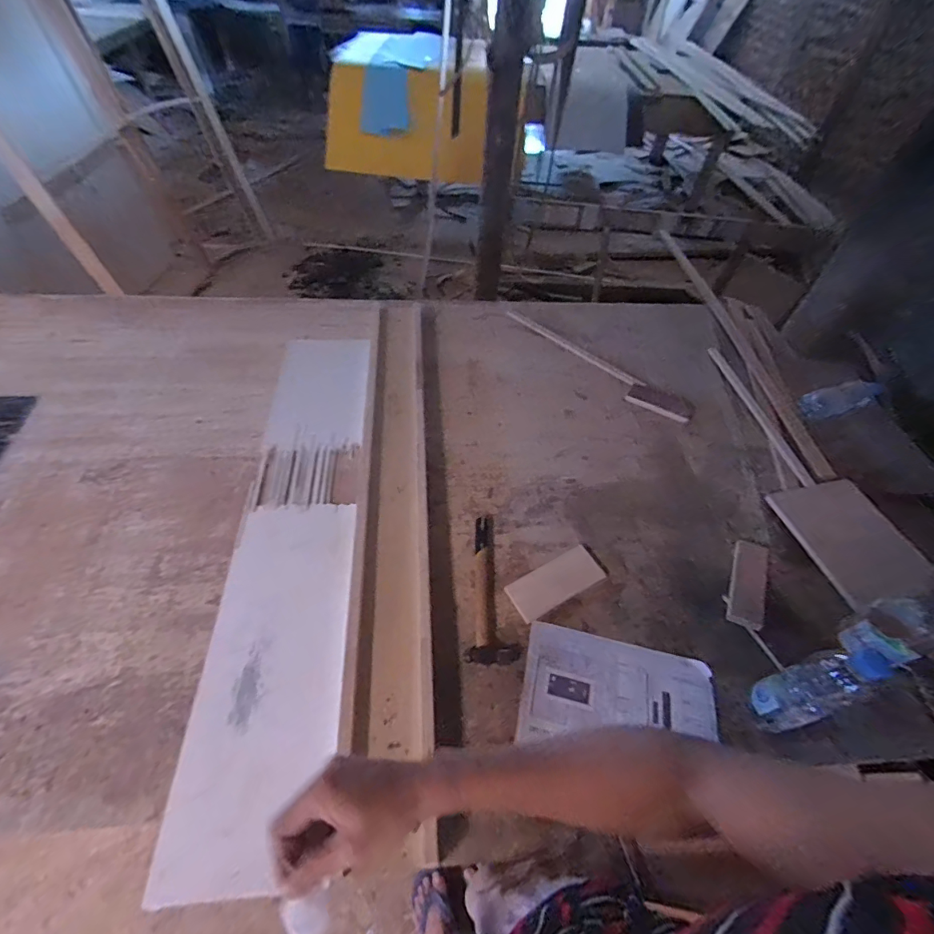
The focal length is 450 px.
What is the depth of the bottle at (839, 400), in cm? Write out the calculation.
Endpoints: (799, 409), (882, 389)
Actual size ≈ 21.7 cm
Size in pixels = √((882 - 799)² + (409 - 389)²) = 85 px
Distance = focal length × actual size / size in pixels = 450 × 21.7 / 85 = 114.9 cm
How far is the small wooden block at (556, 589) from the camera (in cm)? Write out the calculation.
Endpoints: (514, 608), (596, 558)
Actual size ≈ 17.6 cm
Size in pixels = √((596 - 514)² + (608 - 558)²) = 96 px
Distance = focal length × actual size / size in pixels = 450 × 17.6 / 96 = 82.5 cm
